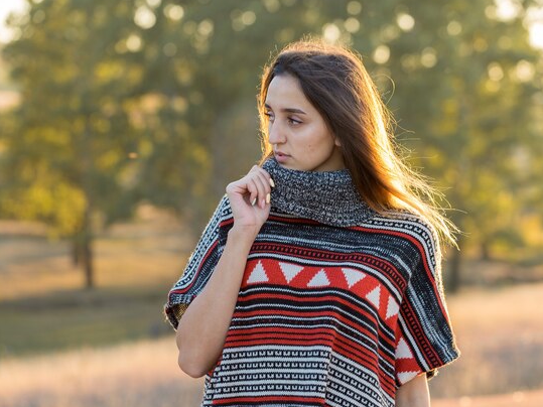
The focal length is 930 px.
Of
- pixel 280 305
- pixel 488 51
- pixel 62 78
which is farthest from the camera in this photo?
pixel 62 78

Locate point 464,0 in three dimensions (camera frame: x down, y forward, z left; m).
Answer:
(-5.34, 24.53, -5.09)

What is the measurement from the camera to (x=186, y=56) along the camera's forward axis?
25.3 m

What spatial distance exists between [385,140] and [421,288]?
1.56 ft

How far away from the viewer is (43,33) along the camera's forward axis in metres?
31.3

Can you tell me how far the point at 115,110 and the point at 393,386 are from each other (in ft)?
85.2

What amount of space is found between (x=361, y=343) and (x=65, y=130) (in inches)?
1204

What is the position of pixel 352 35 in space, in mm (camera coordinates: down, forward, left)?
(-4018, 22363, -1930)

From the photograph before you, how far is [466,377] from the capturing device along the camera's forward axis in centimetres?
920

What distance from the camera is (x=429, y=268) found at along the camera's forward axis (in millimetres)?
2893

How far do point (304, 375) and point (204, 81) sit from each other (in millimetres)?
24293

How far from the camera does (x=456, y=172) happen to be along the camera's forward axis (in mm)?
29539

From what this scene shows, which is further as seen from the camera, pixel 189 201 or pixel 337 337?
pixel 189 201

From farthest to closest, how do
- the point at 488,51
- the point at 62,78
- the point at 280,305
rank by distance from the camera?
1. the point at 62,78
2. the point at 488,51
3. the point at 280,305

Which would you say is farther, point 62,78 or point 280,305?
point 62,78

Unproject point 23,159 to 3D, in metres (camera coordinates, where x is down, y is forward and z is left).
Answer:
(-1.55, 33.17, 8.77)

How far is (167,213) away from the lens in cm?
2819

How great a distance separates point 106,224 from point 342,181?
26766 mm

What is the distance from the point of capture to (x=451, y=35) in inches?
931

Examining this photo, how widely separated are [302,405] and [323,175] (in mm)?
675

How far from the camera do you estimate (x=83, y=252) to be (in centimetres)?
3664

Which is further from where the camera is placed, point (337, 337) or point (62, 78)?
point (62, 78)

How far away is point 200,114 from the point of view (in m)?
26.7
